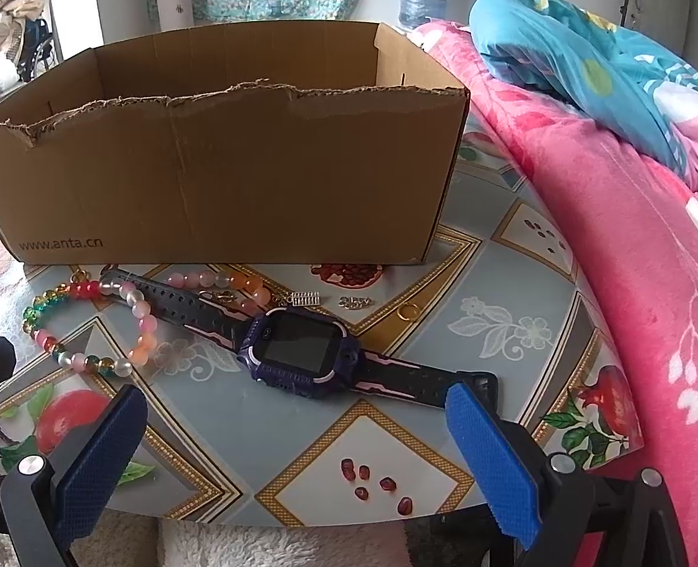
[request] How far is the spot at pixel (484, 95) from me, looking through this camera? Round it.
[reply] 48 cm.
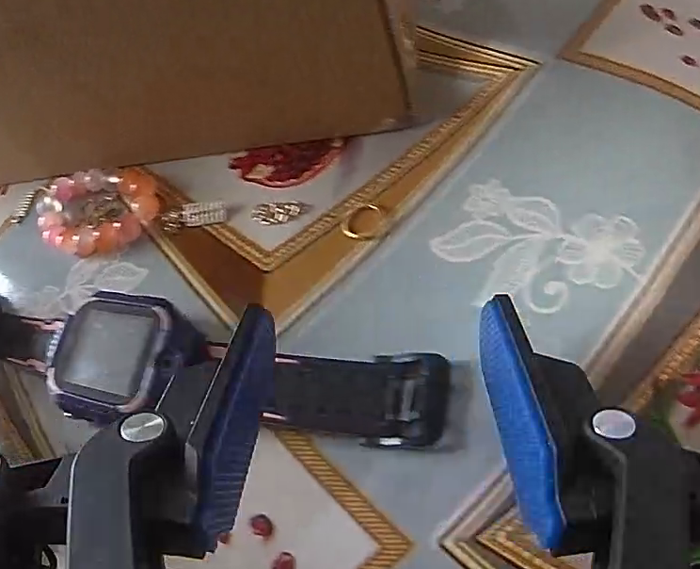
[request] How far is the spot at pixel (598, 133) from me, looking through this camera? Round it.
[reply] 16 cm.
